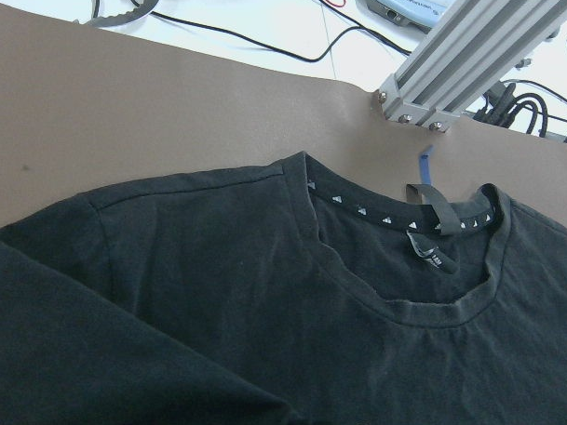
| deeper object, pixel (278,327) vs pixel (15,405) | Pixel (278,327) |
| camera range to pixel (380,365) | 25.5 centimetres |
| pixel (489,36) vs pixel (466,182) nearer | Pixel (489,36) |
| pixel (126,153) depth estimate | 25.8 centimetres |
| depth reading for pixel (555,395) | 29.6 centimetres |
